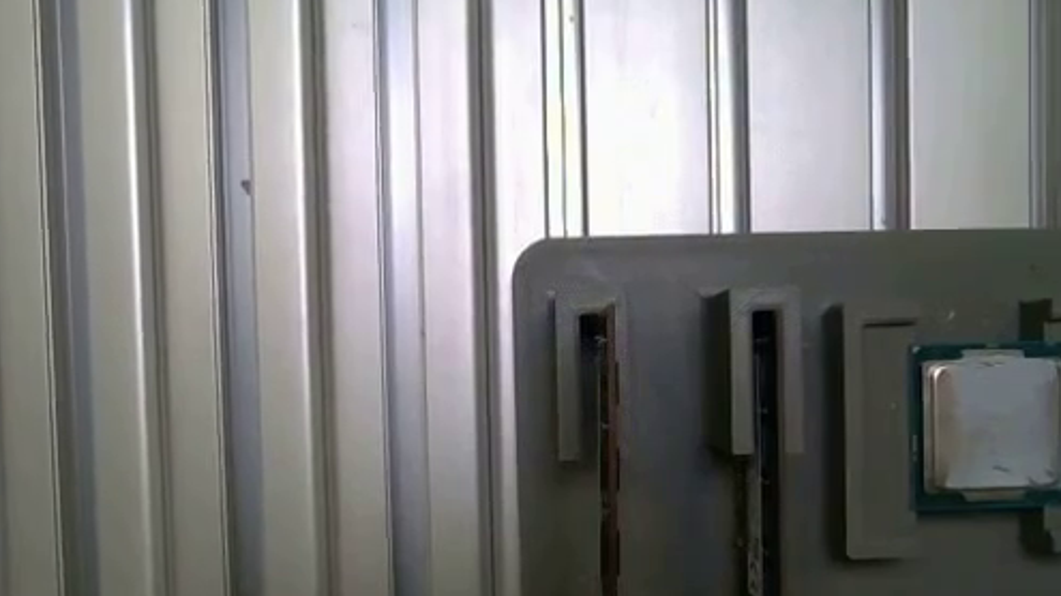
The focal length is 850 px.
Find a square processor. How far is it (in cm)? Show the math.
Position in the image: (991, 438)
Opposite edges: (992, 346), (992, 507)
Span in the image = 507 - 346 = 161 px
Real span ≈ 3.6 cm
Distance from the camera = focal length · real span / span in the image = 850 · 3.6 / 161 = 19.0 cm
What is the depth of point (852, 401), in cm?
18.6
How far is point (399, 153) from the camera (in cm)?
20.0
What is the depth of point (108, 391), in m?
0.200
